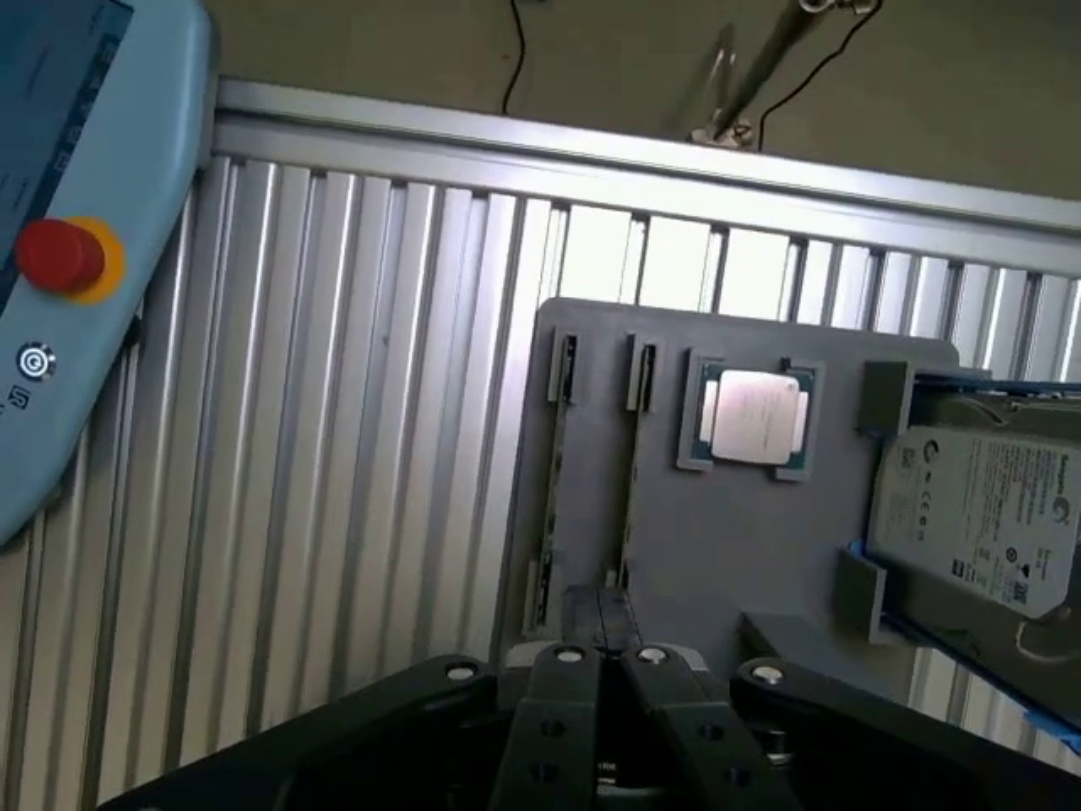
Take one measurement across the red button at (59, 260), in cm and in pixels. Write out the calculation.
Actual span ≈ 2.9 cm
Opposite edges: (59, 220), (59, 293)
Span in pixels = 293 - 220 = 73 px
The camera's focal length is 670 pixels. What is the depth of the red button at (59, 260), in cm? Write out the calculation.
Distance from the camera = focal length × actual span / span in pixels = 670 × 2.9 / 73 = 26.6 cm
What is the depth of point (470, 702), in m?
0.099
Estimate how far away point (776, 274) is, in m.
0.328
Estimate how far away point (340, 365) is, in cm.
33.3
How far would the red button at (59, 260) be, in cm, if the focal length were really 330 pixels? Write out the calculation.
Distance from the camera = focal length × actual span / span in pixels = 330 × 2.9 / 73 = 13.1 cm
